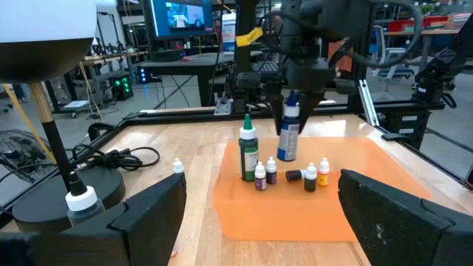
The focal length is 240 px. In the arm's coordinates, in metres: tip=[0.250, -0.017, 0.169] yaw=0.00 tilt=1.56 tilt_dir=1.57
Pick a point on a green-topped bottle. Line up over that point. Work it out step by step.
Green-topped bottle: at (248, 151)
Spot straight below the gripper: below the picture
Error right in the picture ~ 0.001 m
Error up in the picture ~ 0.277 m
Picture right, in the arm's axes = (cos(yaw), sin(yaw)) = (cos(0.00), sin(0.00)) = (1.000, 0.000)
Picture up, in the arm's axes = (-sin(yaw), cos(yaw)) = (0.000, 1.000)
Move = error right * picture right + error up * picture up = 0.001 * (1.000, 0.000) + 0.277 * (0.000, 1.000) = (0.001, 0.277) m
New position = tip + move = (0.250, -0.017) + (0.001, 0.277) = (0.251, 0.260) m
Length of the move = sqrt(0.001**2 + 0.277**2) = 0.277 m
Already lined up (within 0.02 m)? 0.277 >= 0.02, so no
